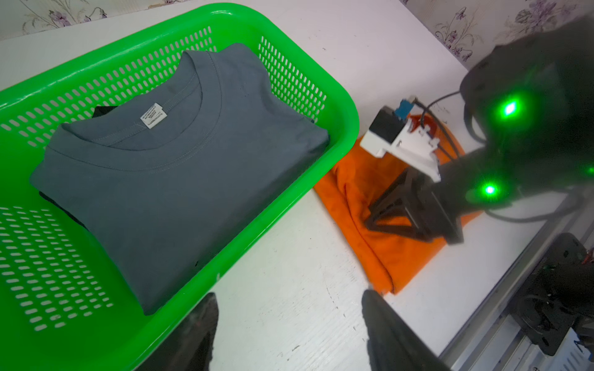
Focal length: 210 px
Prompt: How far ahead, along the approach direction, is the green basket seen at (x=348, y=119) from the gripper fingers?
Response: Approx. 7.8 inches.

Prompt: Based on the wrist camera image, which vertical direction must the end effector shift to point directly at the green basket?
Response: Looks like up.

Prompt: Does the slate grey-blue t-shirt seen at (x=176, y=179) lie on the left-hand or right-hand side of the gripper?
Response: Left, I think.

Prompt: Camera frame question: should the TCP go up or down to point at the black t-shirt seen at (x=101, y=111)?
Response: Up, as the camera sees it.

Prompt: Which way should the end effector shift to line up with the black t-shirt seen at (x=101, y=111), left or right?
Response: Easy: left.

Prompt: The slate grey-blue t-shirt seen at (x=176, y=179): how far in front of the fingers, along the direction the hand points?
Response: 6.3 inches forward.

Prompt: Does the TCP fall short of the black t-shirt seen at (x=101, y=111) after 20 inches along its heading? Reply YES or NO.
Response: NO

Prompt: The green basket on the left side of the tool? Reply YES or NO.
Response: NO

